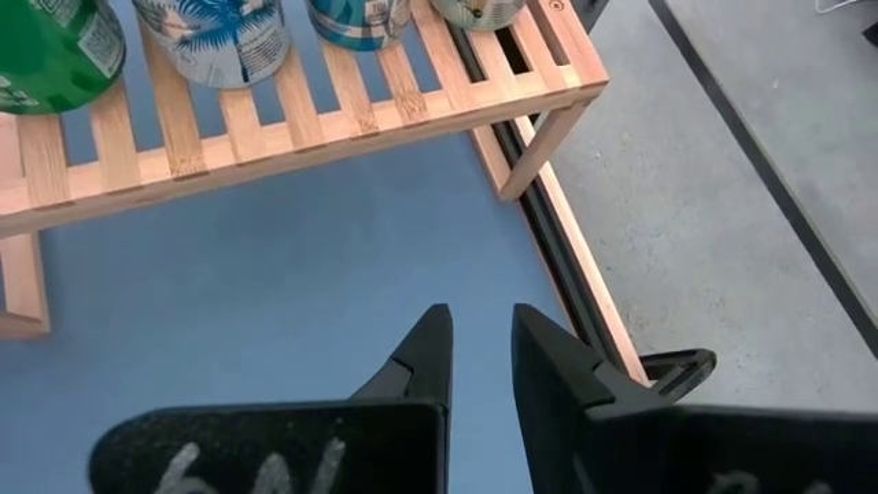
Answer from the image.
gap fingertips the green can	189 millimeters
